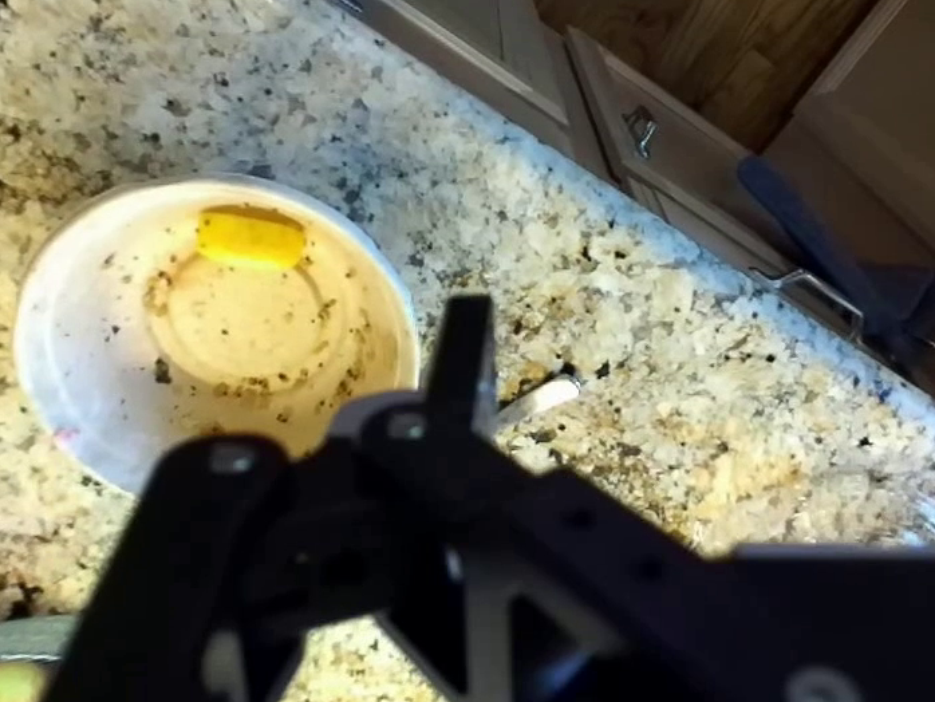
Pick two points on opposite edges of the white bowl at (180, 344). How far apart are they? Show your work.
Physical size ≈ 19.9 cm
Edges: (16, 365), (399, 278)
Size in the image = √((399 - 16)² + (365 - 278)²) = 393 px
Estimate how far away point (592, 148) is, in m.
0.886
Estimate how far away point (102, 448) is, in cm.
53.1
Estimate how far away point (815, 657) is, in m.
0.072
